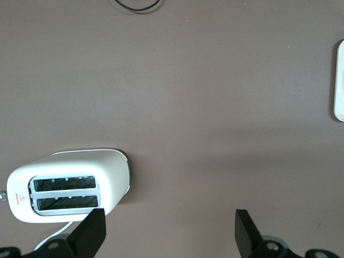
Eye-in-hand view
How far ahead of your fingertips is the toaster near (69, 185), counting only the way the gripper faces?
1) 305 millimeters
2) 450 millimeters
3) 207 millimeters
1)
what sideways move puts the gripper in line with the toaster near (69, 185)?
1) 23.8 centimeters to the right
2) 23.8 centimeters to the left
2)
